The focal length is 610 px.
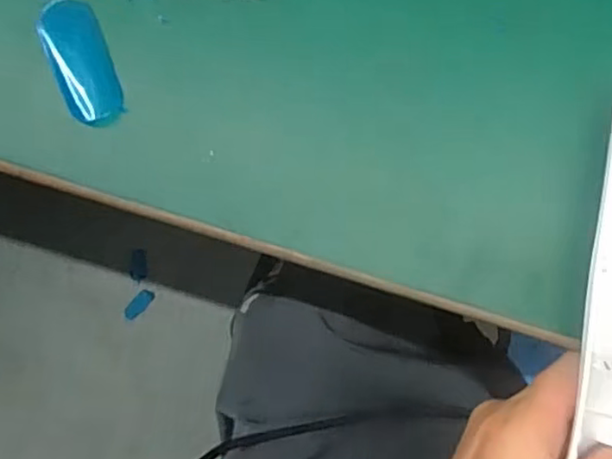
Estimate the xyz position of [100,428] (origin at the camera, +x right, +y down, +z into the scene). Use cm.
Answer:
(-33.7, 32.5, 109.5)

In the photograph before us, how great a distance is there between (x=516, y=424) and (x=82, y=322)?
988mm

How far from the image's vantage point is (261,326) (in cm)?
46.6

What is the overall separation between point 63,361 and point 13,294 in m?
0.14

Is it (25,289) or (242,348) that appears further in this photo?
(25,289)

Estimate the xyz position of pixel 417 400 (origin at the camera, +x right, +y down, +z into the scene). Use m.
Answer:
(0.077, 0.115, 0.424)

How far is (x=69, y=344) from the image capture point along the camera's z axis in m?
1.11

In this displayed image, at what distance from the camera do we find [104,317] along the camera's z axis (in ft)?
3.62

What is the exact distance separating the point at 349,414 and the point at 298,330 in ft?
0.23

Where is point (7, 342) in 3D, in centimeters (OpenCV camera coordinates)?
(-50.0, 18.4, 111.1)

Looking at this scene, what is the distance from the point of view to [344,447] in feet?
1.37

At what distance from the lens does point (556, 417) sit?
235 mm

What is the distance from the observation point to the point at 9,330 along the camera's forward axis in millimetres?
1110

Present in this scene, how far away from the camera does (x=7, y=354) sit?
1113 mm

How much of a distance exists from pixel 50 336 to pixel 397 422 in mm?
854

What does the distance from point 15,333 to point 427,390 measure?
2.929 ft

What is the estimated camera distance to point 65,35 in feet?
0.89

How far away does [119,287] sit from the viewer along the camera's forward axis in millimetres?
1075

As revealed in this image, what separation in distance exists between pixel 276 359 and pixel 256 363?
15mm

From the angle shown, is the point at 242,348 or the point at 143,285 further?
the point at 143,285

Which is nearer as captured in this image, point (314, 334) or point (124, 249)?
point (314, 334)
